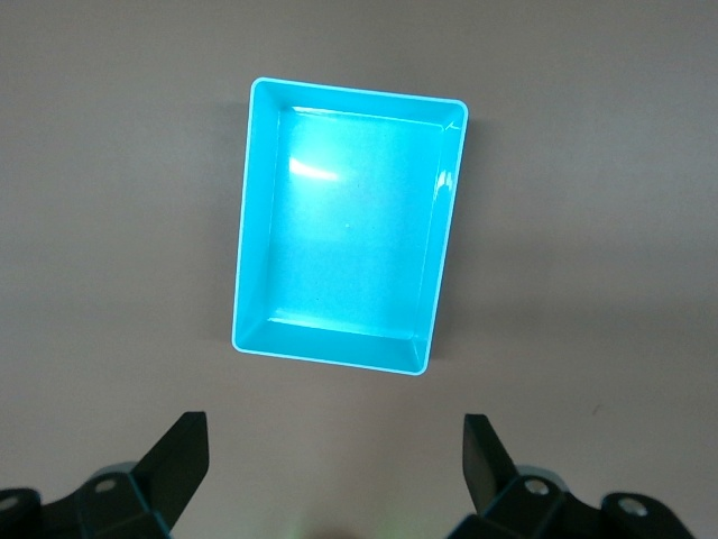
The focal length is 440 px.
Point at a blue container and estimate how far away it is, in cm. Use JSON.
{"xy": [352, 168], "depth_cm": 58.8}
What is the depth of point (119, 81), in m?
0.577
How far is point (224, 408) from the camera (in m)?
0.659
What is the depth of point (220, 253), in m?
0.615
